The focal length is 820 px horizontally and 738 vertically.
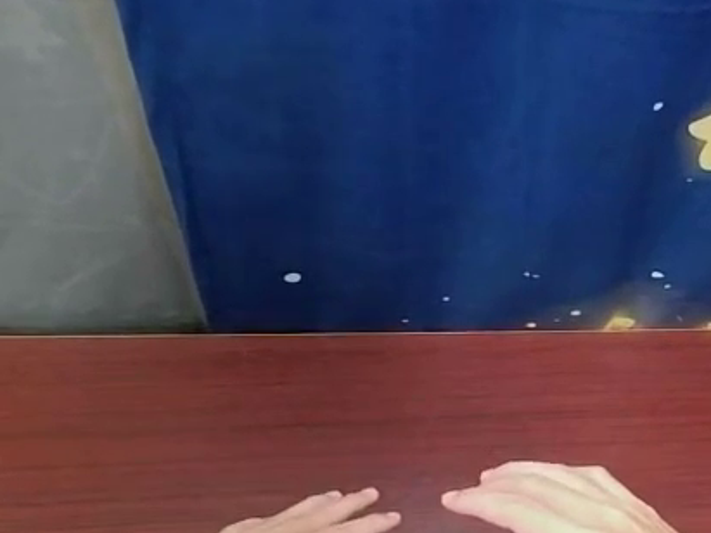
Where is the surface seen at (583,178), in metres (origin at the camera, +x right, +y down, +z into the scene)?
(0.156, -0.068, 0.555)

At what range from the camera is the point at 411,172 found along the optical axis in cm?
55.1

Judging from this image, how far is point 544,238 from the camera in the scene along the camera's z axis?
59.6 centimetres

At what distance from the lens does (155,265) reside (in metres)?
0.64

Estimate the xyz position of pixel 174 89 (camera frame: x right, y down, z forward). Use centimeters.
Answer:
(-9.9, -11.0, 51.2)

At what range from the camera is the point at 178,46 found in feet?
1.62

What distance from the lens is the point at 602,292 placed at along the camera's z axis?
64.0cm

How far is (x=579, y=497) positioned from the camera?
370 mm

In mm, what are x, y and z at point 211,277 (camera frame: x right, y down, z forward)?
(-100, 11, 621)

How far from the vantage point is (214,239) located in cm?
59.7

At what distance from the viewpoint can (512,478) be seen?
39.3 cm

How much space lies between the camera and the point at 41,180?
1.933ft
